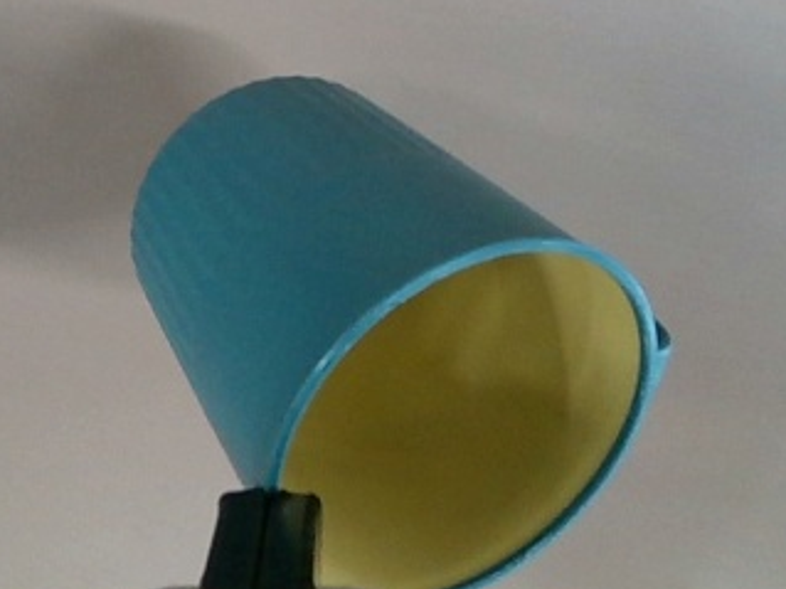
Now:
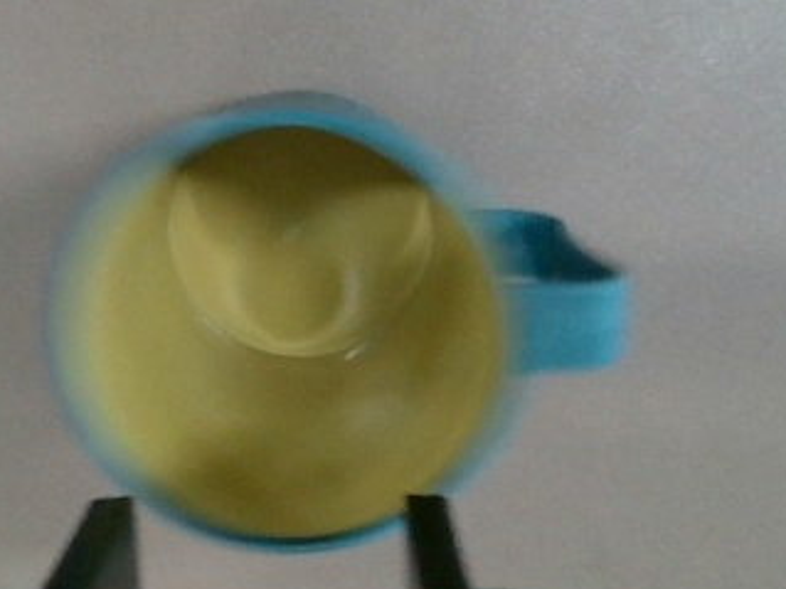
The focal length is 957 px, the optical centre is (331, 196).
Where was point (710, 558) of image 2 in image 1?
out of view
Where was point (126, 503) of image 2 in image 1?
on the gripper
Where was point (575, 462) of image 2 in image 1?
out of view
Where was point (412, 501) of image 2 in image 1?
on the gripper
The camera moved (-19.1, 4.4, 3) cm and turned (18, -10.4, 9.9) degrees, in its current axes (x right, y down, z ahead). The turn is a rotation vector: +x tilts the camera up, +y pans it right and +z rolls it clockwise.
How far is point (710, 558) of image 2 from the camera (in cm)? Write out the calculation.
Same point in image 1: out of view, so can't triangulate
Depth ≈ 28.6 cm
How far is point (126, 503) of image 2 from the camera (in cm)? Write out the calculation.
Same point in image 1: it moves with the camera, so can't triangulate
Depth ≈ 15.9 cm
